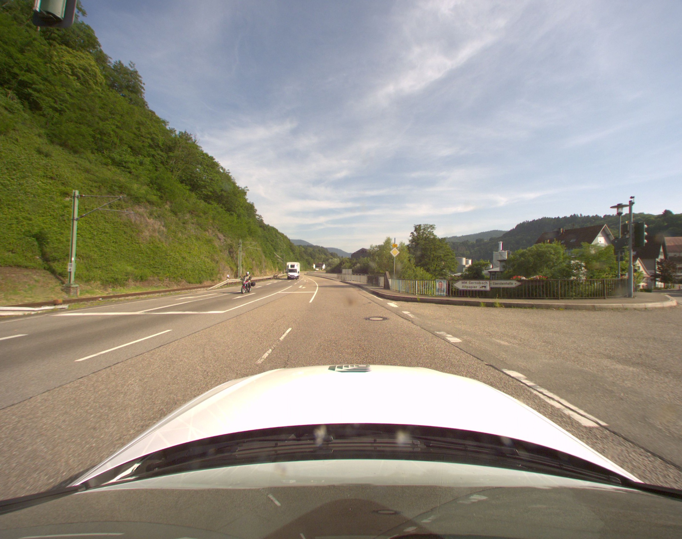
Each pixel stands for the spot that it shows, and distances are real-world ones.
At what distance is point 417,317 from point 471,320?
5.45 feet

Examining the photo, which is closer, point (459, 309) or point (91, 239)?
point (459, 309)

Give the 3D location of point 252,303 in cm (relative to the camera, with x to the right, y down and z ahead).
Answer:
(-497, 186, 1366)

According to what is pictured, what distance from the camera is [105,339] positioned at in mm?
6340

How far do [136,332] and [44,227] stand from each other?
24.8 m

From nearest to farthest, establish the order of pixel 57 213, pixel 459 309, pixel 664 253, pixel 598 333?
pixel 598 333 < pixel 459 309 < pixel 57 213 < pixel 664 253

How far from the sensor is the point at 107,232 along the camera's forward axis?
89.2 ft

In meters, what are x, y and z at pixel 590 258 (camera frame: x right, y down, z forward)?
(40.24, -1.55, 41.93)

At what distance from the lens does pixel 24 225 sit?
2078 centimetres

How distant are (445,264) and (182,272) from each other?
64.3 meters

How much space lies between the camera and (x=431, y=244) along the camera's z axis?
2951 inches

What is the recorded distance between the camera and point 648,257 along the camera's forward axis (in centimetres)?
7748

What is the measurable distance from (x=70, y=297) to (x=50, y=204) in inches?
481

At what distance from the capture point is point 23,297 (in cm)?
1620

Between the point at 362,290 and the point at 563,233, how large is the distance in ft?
250

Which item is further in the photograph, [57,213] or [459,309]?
[57,213]

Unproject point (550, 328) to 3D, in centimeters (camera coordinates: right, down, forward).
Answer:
(538, 158, 672)

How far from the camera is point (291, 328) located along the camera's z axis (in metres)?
7.08

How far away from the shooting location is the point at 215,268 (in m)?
41.1

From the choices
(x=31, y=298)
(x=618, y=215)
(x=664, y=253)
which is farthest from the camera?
(x=664, y=253)

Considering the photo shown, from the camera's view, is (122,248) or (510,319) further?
(122,248)

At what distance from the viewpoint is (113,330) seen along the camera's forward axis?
23.8 feet

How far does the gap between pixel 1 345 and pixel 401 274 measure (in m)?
23.0
